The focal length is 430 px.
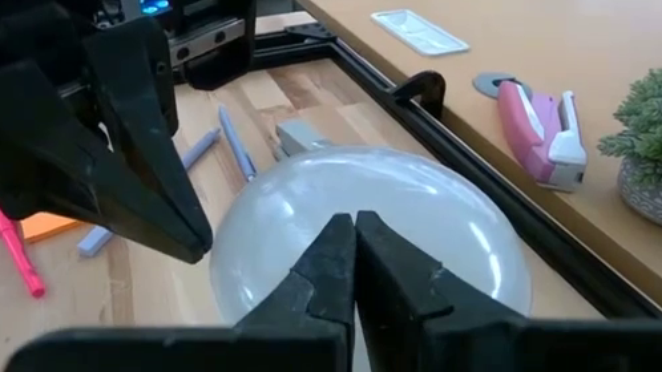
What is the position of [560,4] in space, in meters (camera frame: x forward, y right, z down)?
(0.830, 0.436, -0.346)

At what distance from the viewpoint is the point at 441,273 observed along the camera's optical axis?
2.93 inches

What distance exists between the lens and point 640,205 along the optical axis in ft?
1.253

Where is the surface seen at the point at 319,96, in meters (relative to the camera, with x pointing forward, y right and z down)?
(0.521, -0.014, -0.109)

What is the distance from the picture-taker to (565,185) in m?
0.410

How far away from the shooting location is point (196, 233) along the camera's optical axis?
0.125 meters

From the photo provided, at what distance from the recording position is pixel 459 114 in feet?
1.686

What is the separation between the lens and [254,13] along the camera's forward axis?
0.192 m

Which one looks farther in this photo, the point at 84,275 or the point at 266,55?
the point at 266,55

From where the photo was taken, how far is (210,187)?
391 mm

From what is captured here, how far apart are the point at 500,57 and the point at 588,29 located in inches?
8.78

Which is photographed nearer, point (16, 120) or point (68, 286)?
point (16, 120)

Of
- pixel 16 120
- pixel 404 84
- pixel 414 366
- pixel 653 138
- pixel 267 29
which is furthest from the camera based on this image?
pixel 267 29

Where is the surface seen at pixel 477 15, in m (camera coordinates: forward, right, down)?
(0.768, 0.260, -0.303)

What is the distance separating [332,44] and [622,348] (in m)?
0.594

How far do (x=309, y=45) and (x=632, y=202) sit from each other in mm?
408

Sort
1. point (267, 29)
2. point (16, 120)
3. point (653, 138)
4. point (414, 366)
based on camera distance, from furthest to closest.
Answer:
point (267, 29) > point (653, 138) > point (16, 120) > point (414, 366)

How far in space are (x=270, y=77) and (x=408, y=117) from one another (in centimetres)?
19.2

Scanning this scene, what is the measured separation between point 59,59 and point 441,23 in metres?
0.695

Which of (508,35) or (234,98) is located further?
(508,35)

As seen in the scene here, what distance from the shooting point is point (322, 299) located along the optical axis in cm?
6.5

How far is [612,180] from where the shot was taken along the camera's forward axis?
43.6 cm
